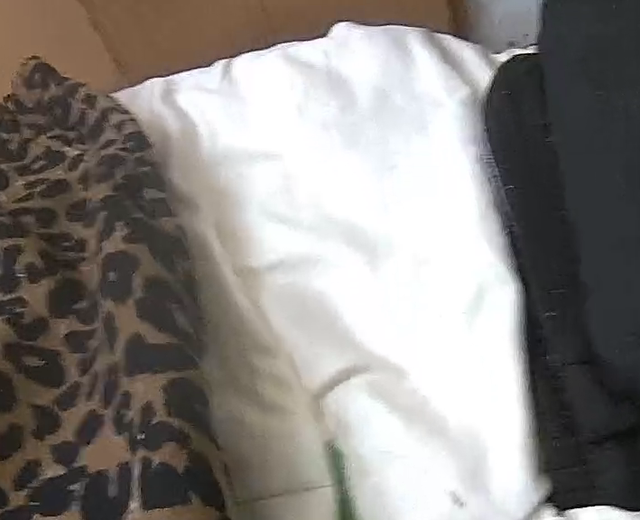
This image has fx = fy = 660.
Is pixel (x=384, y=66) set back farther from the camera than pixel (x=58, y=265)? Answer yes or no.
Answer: yes
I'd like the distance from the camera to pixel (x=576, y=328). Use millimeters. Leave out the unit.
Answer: 204
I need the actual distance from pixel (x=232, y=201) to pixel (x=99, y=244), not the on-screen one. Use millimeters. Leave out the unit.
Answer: 64
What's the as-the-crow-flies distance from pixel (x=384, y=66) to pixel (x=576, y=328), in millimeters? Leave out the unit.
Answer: 183
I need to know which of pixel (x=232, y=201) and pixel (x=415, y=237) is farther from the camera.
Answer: pixel (x=232, y=201)
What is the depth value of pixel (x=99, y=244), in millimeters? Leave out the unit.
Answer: 289
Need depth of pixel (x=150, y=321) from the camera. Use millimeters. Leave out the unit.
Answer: 235
